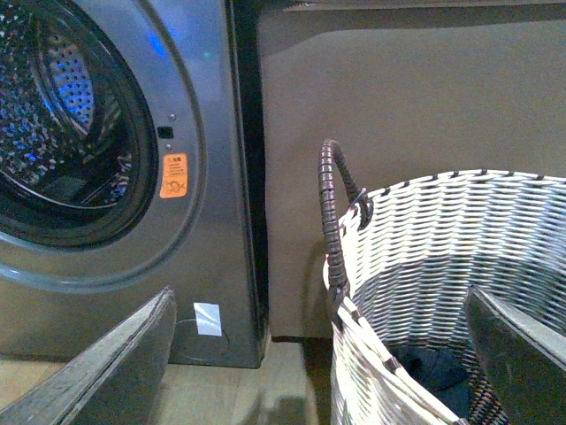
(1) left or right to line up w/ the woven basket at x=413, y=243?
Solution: Right
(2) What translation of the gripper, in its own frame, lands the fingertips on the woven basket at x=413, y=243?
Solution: 15.6 centimetres right, 18.2 centimetres down and 29.5 centimetres forward
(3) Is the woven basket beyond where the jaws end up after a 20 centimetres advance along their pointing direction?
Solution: Yes
